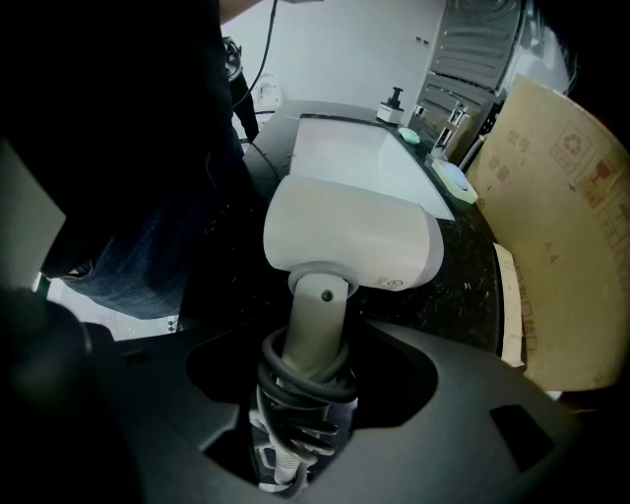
Can you tell if point [281, 201] is more than 200 mm away from the camera? Yes or no?
Answer:
No.
Is the separation between point [407, 149] and the camera under 700 mm? Yes or no?
Answer:
Yes.
closer one? the hair dryer near [348, 232] / point [381, 119]
Answer:
The hair dryer near [348, 232] is in front.
